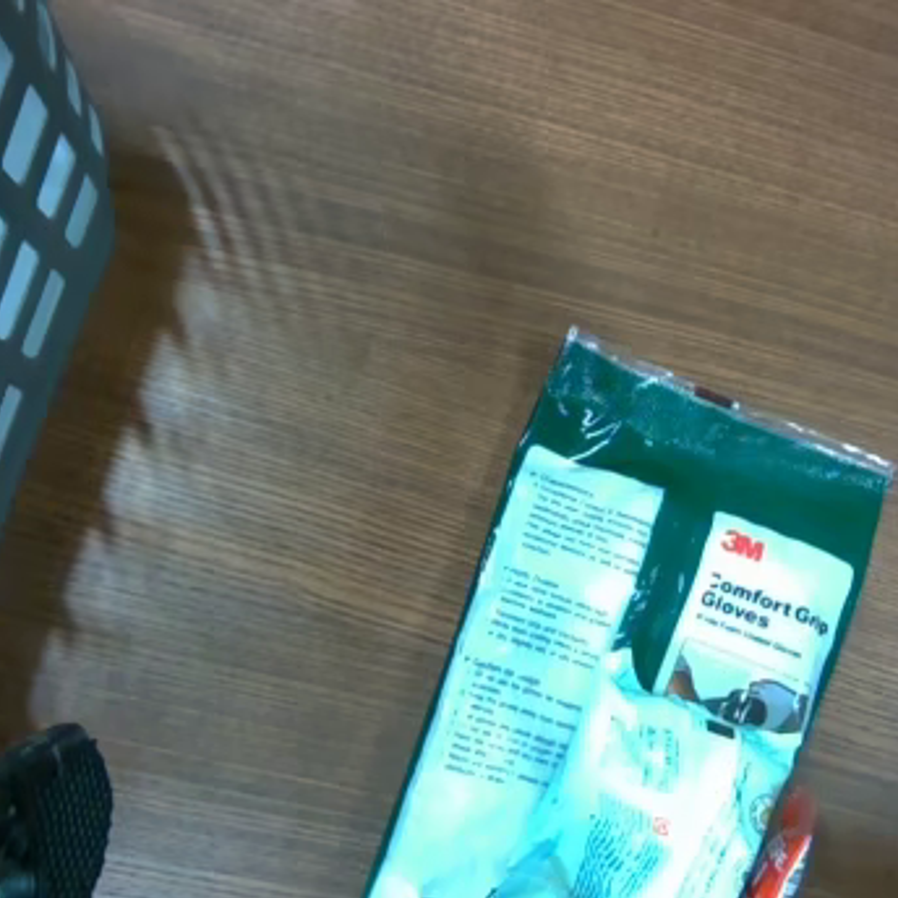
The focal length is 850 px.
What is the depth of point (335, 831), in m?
0.29
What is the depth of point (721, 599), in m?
0.30
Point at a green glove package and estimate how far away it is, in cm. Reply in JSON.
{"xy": [672, 570], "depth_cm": 29.9}
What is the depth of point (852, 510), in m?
0.32
